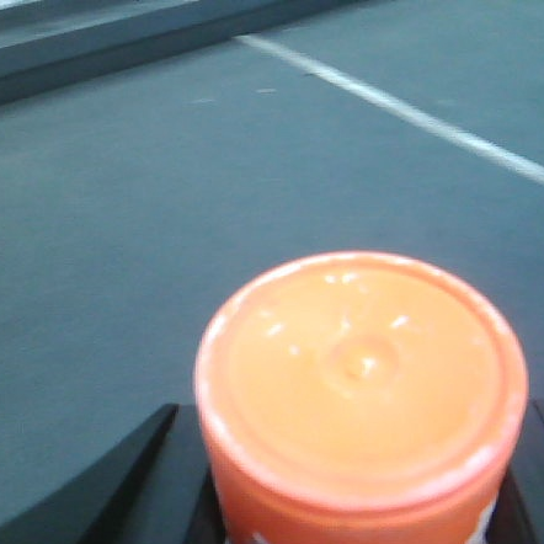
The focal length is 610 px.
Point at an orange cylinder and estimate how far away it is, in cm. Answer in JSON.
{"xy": [361, 378], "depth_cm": 9.1}
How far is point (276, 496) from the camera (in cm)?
8.1
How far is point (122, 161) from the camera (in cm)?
81.1
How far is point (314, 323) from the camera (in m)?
0.100
